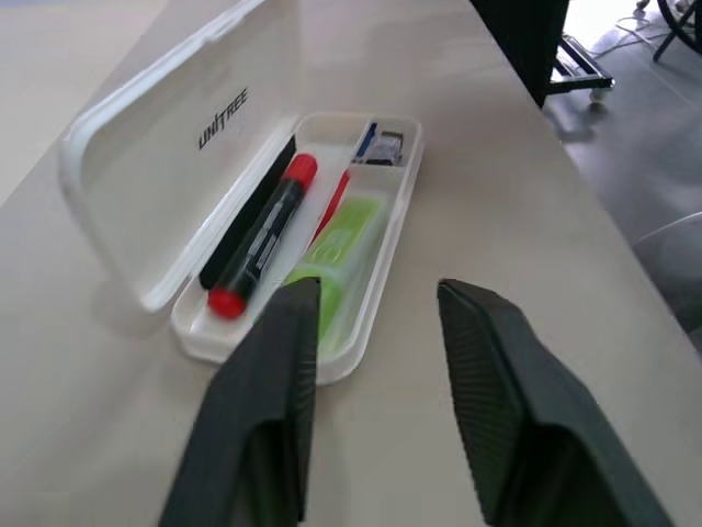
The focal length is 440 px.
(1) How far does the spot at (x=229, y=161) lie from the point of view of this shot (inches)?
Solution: 9.2 in
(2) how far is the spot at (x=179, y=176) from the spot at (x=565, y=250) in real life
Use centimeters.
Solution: 19.0 cm
